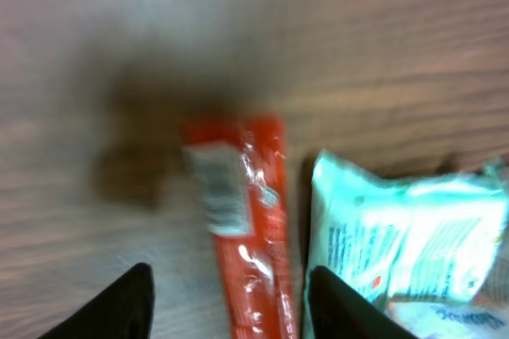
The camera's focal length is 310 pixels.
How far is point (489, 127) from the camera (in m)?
0.140
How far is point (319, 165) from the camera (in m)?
0.122
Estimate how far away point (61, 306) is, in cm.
12.1
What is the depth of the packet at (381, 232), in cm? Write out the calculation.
True span ≈ 7.3 cm
Endpoints: (311, 227), (499, 243)
Apparent span = √((499 - 311)² + (243 - 227)²) = 189 px
Distance = focal length × true span / apparent span = 310 × 7.3 / 189 = 12.0 cm
